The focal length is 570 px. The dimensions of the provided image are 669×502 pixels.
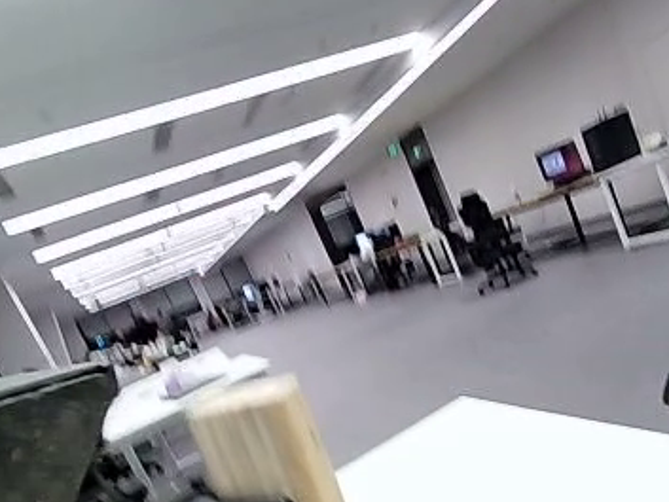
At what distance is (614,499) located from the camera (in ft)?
1.518

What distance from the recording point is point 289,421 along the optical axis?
187 mm

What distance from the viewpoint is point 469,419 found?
782mm

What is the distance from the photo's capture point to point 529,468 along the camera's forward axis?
1.894 feet

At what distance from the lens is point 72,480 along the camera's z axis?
0.084 m

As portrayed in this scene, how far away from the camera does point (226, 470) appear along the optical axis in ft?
0.665

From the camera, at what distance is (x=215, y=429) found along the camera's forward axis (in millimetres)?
204
